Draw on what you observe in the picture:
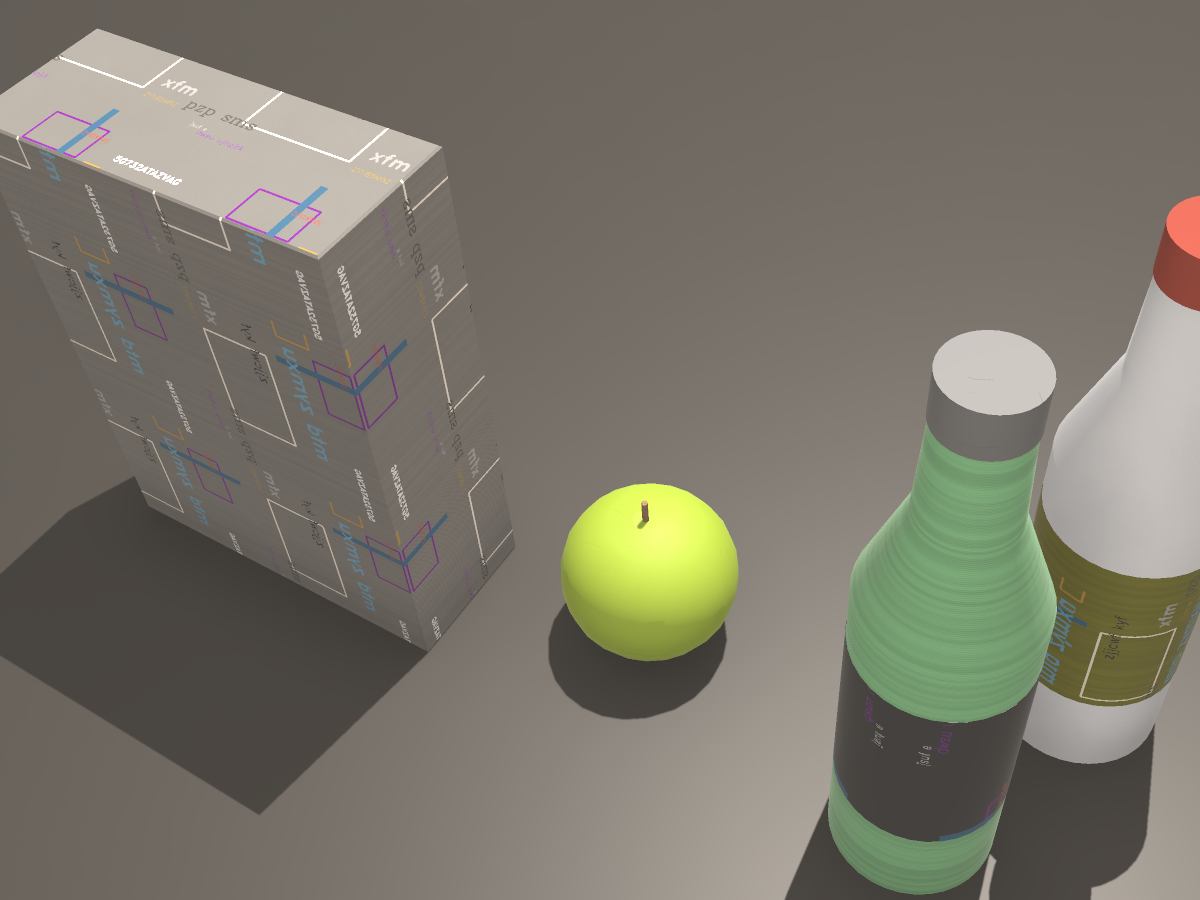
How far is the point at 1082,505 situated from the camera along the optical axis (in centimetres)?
44.8

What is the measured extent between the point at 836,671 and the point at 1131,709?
11.3 centimetres

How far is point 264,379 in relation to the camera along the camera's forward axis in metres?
0.51

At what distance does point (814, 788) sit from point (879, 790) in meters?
0.07

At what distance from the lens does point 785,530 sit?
2.045 feet

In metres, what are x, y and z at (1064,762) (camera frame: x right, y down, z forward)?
(0.174, 0.117, 0.540)

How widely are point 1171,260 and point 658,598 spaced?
22.6 cm

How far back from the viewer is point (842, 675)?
1.511 feet

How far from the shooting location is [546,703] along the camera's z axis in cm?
57.3

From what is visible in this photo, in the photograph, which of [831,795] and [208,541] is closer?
[831,795]

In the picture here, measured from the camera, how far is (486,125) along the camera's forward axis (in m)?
0.84

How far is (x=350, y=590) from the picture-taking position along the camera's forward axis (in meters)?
0.59

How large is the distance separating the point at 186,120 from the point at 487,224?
0.979ft

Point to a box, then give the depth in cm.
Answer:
[268,322], 48.0 cm

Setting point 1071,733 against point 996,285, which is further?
point 996,285

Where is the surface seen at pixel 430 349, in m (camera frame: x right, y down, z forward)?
(-0.060, -0.036, 0.510)

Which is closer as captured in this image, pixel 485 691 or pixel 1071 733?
pixel 1071 733

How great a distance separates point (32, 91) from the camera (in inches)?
20.03
